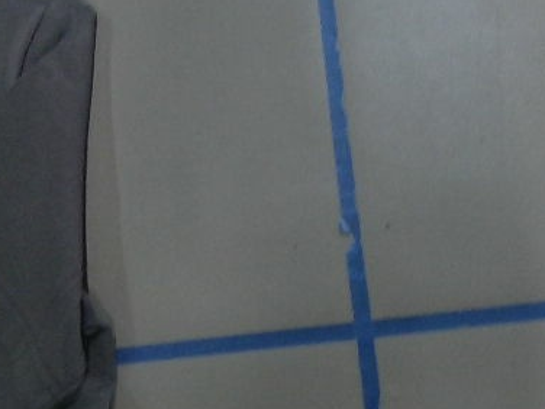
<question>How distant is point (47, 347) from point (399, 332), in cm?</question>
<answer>~20.4 cm</answer>
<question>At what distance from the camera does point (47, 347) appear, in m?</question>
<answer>~0.400 m</answer>
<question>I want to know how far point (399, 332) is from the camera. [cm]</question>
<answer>~36.7 cm</answer>
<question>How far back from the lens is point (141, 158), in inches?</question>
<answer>~16.5 in</answer>
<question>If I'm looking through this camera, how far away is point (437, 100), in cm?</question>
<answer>~38.9 cm</answer>
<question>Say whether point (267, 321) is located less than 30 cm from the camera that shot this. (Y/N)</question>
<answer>N</answer>
